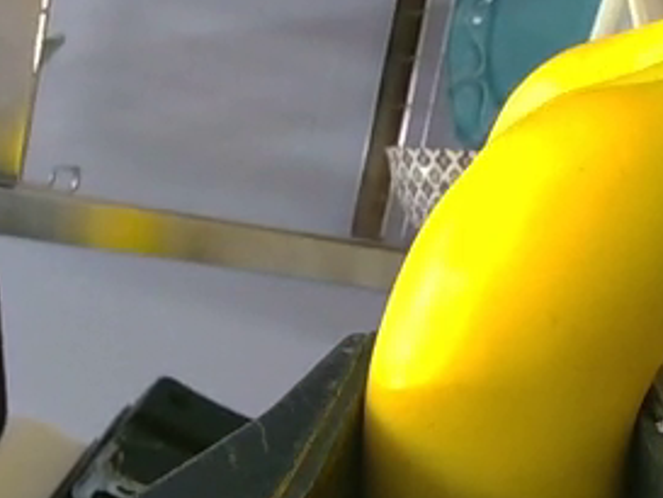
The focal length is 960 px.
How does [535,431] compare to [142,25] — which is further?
[142,25]

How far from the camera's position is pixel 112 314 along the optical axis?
70.5 centimetres

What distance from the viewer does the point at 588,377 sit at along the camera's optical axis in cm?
10.1

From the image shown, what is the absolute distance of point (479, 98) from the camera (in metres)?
0.631

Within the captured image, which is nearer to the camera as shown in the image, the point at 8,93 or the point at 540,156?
the point at 540,156

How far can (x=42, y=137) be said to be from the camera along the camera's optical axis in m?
0.699

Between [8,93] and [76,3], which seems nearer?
[8,93]

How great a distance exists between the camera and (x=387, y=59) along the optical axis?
757 mm

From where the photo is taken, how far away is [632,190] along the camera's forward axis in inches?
3.96

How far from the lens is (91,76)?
2.333 feet

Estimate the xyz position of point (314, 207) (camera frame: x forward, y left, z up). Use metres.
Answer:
(0.756, 0.011, 0.032)

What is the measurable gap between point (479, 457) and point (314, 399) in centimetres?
2.4

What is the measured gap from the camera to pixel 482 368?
0.330ft

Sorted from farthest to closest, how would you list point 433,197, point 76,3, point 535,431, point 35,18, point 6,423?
1. point 76,3
2. point 433,197
3. point 35,18
4. point 6,423
5. point 535,431

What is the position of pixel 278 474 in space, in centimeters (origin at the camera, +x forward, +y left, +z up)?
(9.3, 0.5, -2.1)

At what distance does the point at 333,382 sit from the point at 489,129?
51.2cm

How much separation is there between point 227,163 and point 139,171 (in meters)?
0.062

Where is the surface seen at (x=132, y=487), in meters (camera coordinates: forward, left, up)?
(0.213, 0.041, -0.050)

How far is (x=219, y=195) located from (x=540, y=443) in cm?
64.4

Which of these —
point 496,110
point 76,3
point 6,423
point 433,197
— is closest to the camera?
point 6,423

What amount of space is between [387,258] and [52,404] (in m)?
0.328

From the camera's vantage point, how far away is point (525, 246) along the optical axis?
101 mm

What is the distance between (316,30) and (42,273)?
10.60 inches
